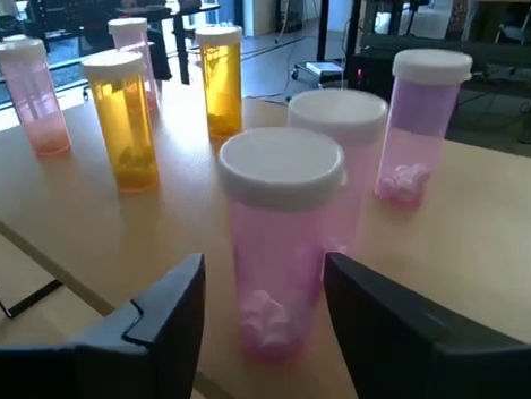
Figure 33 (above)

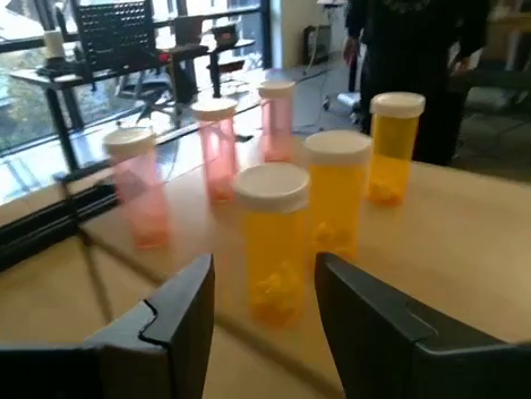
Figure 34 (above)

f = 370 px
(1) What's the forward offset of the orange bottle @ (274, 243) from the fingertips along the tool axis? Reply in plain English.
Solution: I'd say 2.3cm.
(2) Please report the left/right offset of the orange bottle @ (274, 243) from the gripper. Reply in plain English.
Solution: Should be 0.3cm to the right.
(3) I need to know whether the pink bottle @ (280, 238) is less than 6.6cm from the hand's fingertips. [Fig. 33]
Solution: yes
